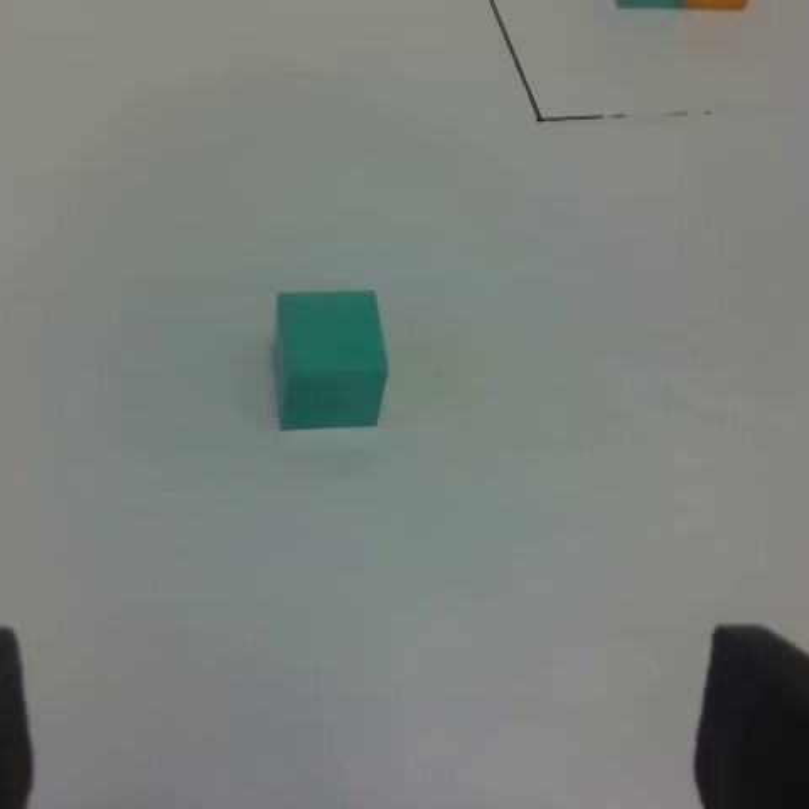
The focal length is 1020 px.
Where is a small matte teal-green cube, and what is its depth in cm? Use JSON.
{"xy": [331, 369], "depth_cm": 38.6}
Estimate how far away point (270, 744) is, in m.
0.35
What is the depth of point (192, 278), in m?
0.46
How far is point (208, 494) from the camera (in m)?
0.40
